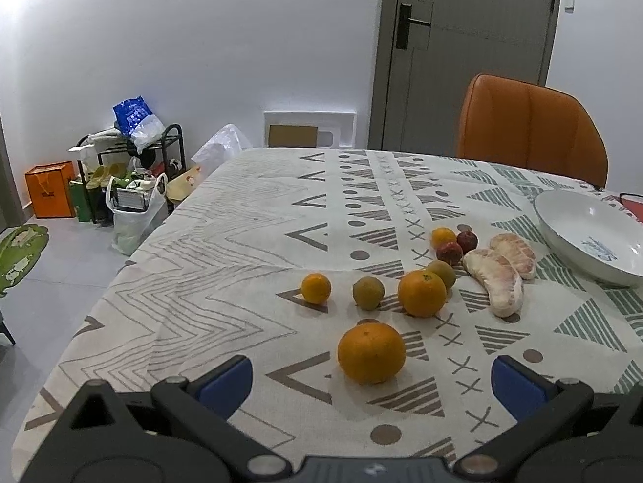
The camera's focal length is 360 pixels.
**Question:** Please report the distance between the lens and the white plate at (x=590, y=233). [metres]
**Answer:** around 0.449 metres

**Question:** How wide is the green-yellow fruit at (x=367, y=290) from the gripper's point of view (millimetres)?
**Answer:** around 25 millimetres

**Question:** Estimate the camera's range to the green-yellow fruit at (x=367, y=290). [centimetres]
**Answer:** around 28.9 centimetres

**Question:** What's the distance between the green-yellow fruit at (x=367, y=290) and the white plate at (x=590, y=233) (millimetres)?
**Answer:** around 357 millimetres

